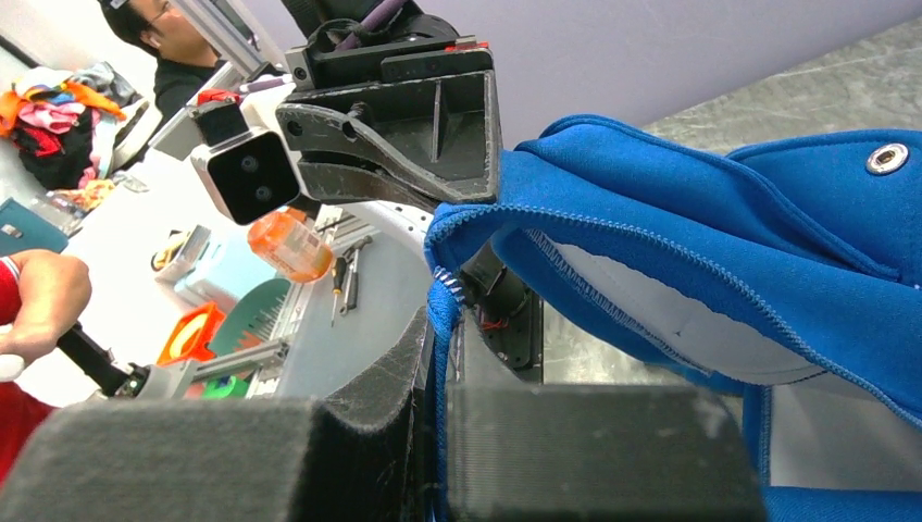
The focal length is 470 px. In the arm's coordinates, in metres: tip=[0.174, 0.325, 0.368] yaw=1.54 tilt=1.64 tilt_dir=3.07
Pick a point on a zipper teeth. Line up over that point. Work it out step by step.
Zipper teeth: at (439, 228)
Spot straight below the gripper: below the picture
Offset right in the picture: about 0.005 m
Offset up in the picture: about 0.022 m
Picture right, in the arm's axes = (cos(yaw), sin(yaw)) = (cos(1.54), sin(1.54)) = (0.031, 1.000)
Picture up, in the arm's axes = (-sin(yaw), cos(yaw)) = (-1.000, 0.031)
Move = offset right * picture right + offset up * picture up = 0.005 * (0.031, 1.000) + 0.022 * (-1.000, 0.031) = (-0.022, 0.006) m
New position = tip + move = (0.174, 0.325) + (-0.022, 0.006) = (0.152, 0.331) m
Distance to move = sqrt((-0.022)^2 + 0.006^2) = 0.023 m
Lined up to begin with (within 0.02 m)? 0.023 >= 0.02, so no
